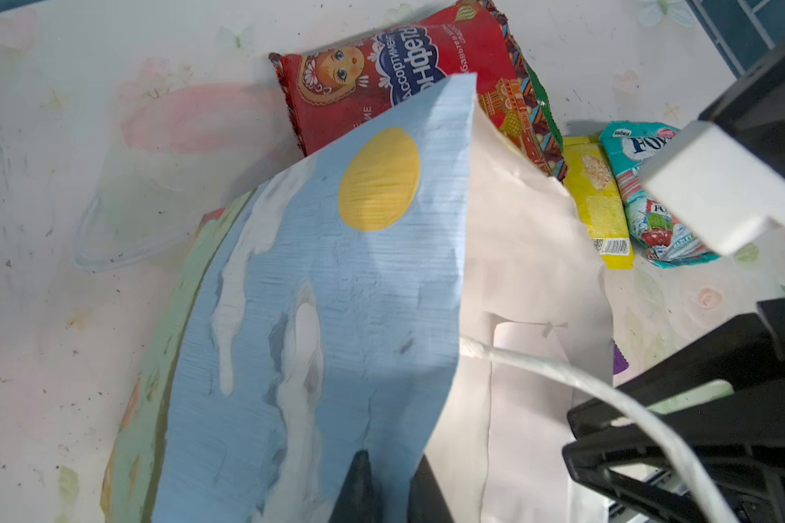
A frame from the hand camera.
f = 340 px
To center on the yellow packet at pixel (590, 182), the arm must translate right.
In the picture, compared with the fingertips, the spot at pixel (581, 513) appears lower.
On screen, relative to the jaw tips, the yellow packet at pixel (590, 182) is higher.
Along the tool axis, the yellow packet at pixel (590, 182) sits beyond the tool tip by 30.4 centimeters.
